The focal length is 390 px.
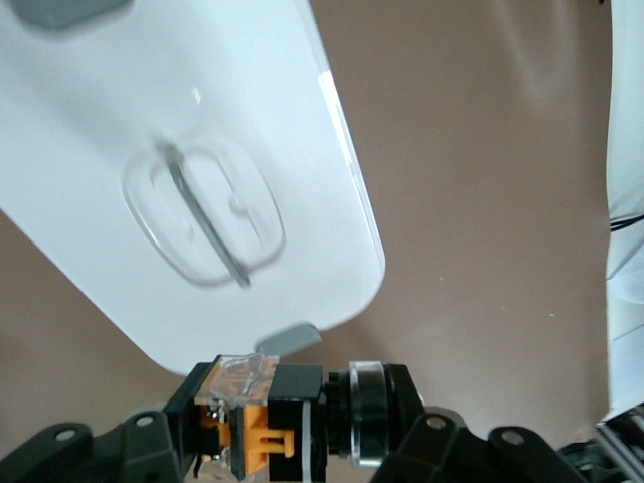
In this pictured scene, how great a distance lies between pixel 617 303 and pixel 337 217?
732mm

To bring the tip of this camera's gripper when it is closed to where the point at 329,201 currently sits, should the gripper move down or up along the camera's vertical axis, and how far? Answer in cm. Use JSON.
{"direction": "up", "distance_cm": 9.7}

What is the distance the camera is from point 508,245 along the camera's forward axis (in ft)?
1.967

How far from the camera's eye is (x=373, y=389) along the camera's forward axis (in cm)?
12.8

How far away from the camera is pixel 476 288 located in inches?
24.93

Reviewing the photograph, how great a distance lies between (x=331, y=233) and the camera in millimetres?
322

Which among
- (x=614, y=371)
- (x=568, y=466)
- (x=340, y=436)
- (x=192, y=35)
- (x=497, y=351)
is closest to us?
(x=568, y=466)

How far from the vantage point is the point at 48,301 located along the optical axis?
1.508ft

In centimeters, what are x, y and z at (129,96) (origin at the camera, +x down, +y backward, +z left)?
(-9.2, -23.9, 12.1)

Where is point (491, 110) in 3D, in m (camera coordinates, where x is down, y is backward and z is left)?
(-0.165, -0.470, -0.202)

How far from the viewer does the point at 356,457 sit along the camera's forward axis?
12.5 cm

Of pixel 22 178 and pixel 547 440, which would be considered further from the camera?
pixel 547 440

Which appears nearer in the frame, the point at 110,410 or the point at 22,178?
the point at 22,178

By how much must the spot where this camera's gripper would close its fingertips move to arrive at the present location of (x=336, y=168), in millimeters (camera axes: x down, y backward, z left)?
(-120, -129, -19)

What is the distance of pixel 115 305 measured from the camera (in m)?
0.310

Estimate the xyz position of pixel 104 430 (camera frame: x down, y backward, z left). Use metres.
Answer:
(0.285, -0.598, 0.342)

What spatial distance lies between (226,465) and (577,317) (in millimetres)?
820

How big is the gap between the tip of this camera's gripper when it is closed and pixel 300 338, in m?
0.210

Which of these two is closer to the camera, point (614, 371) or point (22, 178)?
point (22, 178)

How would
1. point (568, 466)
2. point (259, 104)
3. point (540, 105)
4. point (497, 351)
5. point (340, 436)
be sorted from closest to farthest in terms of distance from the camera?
point (568, 466) → point (340, 436) → point (259, 104) → point (540, 105) → point (497, 351)

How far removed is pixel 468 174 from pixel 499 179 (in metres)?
0.053

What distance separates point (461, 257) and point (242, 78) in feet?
1.456

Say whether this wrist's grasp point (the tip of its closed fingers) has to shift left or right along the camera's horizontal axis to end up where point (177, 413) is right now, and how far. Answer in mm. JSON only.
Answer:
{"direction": "left", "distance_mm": 35}

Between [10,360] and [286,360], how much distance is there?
14.17 inches

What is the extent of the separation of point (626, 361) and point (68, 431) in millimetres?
1125

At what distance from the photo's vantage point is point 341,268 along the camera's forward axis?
13.48 inches

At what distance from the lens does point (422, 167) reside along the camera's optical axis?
0.488m
